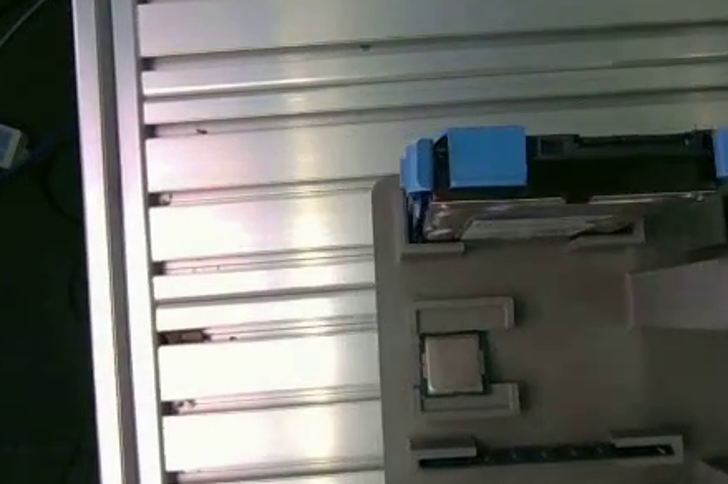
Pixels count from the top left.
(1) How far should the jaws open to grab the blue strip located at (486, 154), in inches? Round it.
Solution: 1 inch, roughly.
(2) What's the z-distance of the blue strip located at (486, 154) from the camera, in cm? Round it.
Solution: The depth is 22 centimeters.
